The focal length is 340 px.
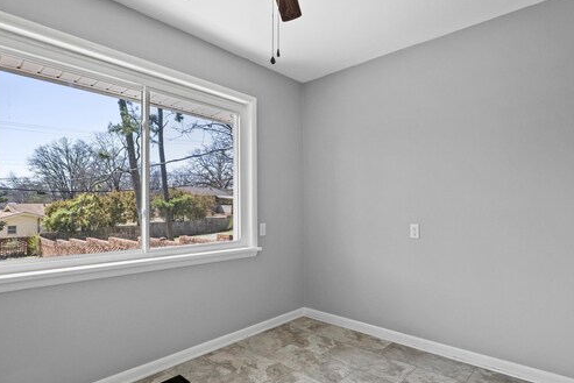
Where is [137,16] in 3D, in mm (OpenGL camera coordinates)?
(-1026, 1196, -2389)

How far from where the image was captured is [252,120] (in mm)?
3131

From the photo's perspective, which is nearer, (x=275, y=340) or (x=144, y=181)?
(x=144, y=181)

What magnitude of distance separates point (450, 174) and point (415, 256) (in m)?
0.72

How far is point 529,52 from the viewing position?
230cm

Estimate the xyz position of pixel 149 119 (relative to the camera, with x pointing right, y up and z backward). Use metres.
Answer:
(-1.01, 0.52, -2.51)

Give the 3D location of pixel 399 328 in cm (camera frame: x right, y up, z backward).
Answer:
(96, -117, -287)

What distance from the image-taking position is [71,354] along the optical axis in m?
1.98

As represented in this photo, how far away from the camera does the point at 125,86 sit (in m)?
2.39

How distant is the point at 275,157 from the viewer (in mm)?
3353

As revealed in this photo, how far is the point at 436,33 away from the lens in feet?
8.75

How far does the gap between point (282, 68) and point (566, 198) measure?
8.08 feet

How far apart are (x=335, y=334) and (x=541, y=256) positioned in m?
1.71

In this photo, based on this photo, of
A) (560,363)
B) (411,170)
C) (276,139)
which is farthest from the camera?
(276,139)

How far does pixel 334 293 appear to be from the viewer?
11.0 feet

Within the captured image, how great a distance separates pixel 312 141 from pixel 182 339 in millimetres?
2201

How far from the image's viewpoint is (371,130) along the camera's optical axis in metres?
3.11

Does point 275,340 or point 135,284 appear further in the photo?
point 275,340

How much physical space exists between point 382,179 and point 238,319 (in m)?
1.76

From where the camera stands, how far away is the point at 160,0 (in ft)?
7.40

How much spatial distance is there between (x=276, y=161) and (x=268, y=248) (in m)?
0.85

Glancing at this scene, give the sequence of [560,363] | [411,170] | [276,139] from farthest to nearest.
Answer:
[276,139], [411,170], [560,363]

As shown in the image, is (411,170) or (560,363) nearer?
(560,363)
